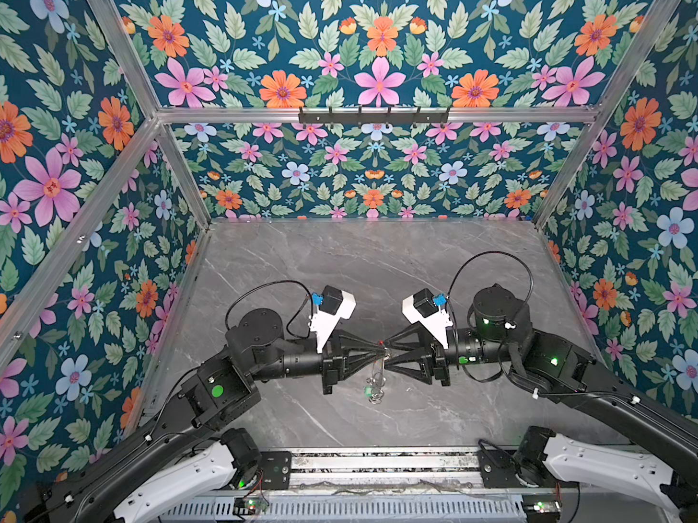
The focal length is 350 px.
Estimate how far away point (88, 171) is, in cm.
74.8
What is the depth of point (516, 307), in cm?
47.3
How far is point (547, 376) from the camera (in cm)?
47.0
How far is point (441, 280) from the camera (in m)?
1.082
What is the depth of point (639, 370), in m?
0.855
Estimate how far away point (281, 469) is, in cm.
75.4
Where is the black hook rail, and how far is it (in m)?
(358, 116), 0.941 m
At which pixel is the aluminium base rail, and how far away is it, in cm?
(427, 485), 73.7 cm
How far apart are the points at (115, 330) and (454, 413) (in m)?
0.832
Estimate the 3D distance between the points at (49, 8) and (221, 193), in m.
0.603
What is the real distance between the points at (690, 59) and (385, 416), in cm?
100.0
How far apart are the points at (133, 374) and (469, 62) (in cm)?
115.1
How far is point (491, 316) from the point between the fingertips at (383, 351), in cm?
17.6
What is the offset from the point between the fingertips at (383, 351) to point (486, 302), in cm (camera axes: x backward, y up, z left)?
5.9, 8.6, -14.1
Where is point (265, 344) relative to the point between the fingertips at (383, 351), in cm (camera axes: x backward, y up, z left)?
10.6, 3.9, 15.9
